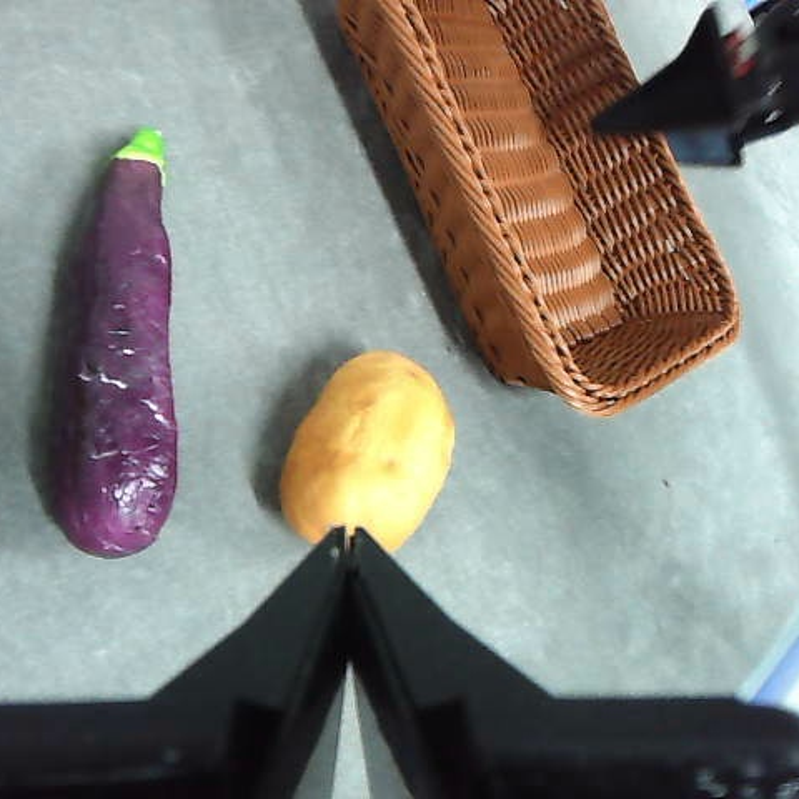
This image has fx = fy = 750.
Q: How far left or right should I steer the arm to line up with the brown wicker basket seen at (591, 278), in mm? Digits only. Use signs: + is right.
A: +149
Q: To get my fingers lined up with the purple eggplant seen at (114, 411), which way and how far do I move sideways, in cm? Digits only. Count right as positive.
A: -7.1
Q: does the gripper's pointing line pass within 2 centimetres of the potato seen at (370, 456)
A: No.
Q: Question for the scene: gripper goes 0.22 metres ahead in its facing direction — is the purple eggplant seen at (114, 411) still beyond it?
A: No.
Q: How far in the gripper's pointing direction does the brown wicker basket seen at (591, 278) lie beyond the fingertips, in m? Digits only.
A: 0.343
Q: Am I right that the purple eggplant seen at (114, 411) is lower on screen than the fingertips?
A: No.
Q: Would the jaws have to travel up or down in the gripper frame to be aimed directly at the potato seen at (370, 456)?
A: down
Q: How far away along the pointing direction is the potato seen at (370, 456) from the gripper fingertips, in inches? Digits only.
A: 5.1
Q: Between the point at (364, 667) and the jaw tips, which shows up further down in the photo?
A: The point at (364, 667).
